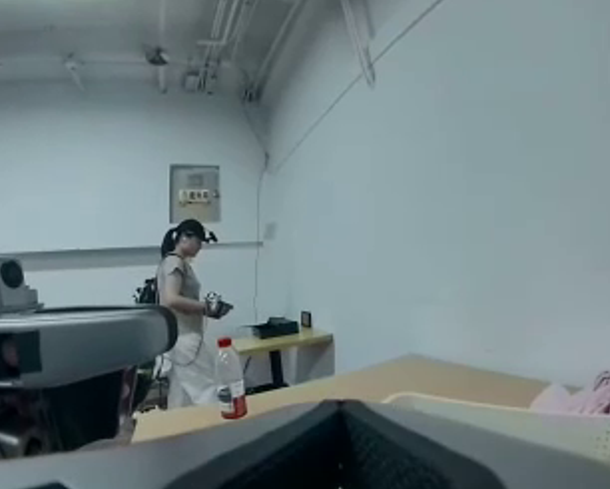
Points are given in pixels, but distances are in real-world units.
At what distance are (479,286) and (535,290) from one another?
20.6 cm

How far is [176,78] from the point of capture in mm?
2741

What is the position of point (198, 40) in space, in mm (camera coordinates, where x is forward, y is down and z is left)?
(2217, -1690, 921)

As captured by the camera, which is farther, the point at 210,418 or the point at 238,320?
the point at 238,320

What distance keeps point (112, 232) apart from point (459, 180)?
9.187 feet

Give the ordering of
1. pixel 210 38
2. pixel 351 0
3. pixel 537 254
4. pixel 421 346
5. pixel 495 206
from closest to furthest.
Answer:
pixel 537 254, pixel 495 206, pixel 421 346, pixel 351 0, pixel 210 38

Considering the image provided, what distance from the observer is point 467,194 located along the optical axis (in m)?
0.955

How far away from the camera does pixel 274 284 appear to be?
2.975 meters

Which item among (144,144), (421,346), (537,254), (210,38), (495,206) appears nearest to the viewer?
(537,254)

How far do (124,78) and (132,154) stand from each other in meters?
0.813

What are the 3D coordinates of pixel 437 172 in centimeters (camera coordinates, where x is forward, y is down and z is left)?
(107.9, -28.1, -50.8)

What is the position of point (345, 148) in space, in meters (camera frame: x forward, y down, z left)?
(1.681, -0.553, -0.229)

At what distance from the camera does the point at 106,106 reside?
2559mm

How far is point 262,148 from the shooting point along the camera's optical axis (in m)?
3.122

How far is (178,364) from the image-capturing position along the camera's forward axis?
66.08 inches

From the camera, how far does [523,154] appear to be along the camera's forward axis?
0.749m

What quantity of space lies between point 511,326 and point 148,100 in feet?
11.077

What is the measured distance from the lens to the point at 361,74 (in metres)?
1.497

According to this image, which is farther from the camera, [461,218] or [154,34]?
[154,34]

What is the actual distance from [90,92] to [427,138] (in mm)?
3130

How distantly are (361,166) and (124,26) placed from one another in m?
2.478

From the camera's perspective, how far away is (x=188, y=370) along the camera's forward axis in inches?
66.22

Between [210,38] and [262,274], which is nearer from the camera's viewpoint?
[210,38]
